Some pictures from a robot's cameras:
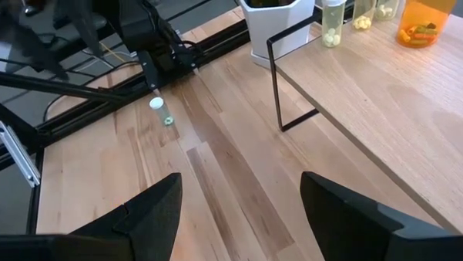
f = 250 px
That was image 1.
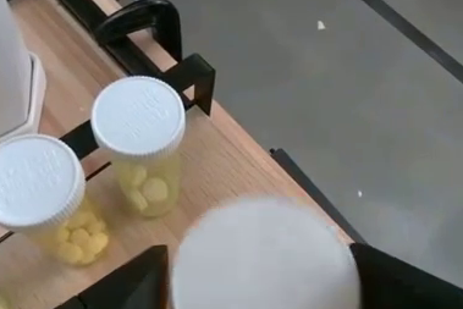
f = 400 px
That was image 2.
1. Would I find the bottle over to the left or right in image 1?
right
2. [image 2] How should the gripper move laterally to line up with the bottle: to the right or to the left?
left
